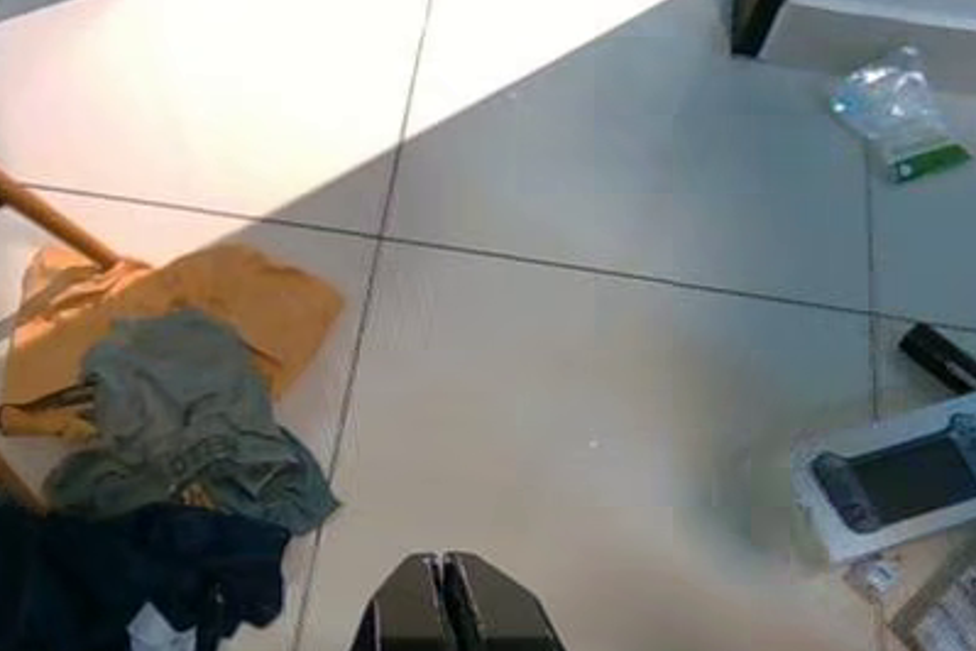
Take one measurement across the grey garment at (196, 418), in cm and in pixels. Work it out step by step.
True size ≈ 18.1 cm
Opposite edges: (191, 486), (205, 313)
Apparent size = √((205 - 191)² + (486 - 313)²) = 174 px
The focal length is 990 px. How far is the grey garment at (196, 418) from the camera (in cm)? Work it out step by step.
Distance from the camera = focal length · true size / apparent size = 990 · 18.1 / 174 = 103.0 cm
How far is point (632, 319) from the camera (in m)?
1.058
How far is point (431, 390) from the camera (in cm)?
102.7
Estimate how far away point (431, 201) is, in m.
1.123
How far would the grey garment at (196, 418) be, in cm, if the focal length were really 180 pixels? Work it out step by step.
Distance from the camera = focal length · true size / apparent size = 180 · 18.1 / 174 = 18.7 cm
